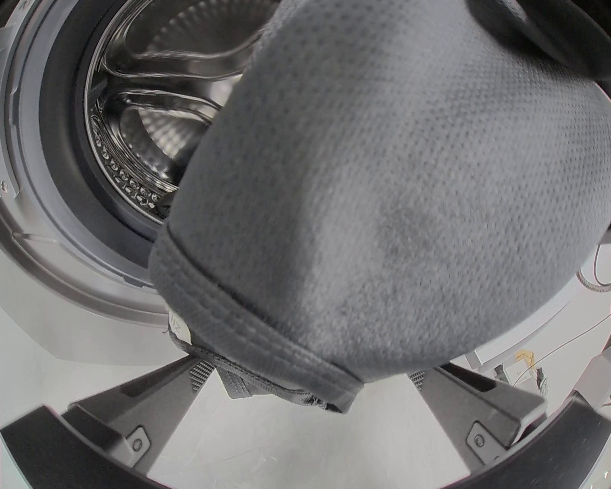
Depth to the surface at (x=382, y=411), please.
49 centimeters.
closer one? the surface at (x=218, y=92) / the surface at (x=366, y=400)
The surface at (x=218, y=92).
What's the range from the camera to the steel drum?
29 centimeters.
